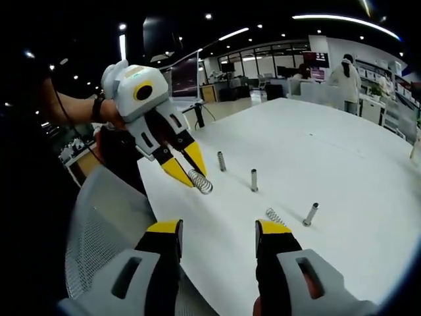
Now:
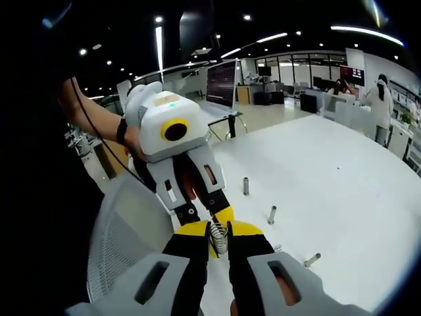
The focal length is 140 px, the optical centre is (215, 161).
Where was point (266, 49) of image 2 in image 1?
[228, 46]
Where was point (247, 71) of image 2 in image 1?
[211, 70]
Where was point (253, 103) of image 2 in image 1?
[219, 99]
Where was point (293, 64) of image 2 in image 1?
[256, 57]
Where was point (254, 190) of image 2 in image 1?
[231, 165]
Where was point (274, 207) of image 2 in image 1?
[254, 170]
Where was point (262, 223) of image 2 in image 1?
[245, 192]
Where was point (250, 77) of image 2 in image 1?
[214, 75]
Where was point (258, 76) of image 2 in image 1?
[221, 73]
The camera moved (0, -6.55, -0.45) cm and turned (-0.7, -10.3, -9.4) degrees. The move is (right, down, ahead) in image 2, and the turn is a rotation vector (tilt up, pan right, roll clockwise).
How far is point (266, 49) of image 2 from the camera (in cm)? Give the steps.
Same point in image 1: (228, 46)
Lens distortion: too large to triangulate
Depth by eye: about 440.1 cm
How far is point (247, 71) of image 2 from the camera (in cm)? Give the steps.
Same point in image 1: (211, 70)
Lens distortion: too large to triangulate
Depth by eye: about 516.2 cm
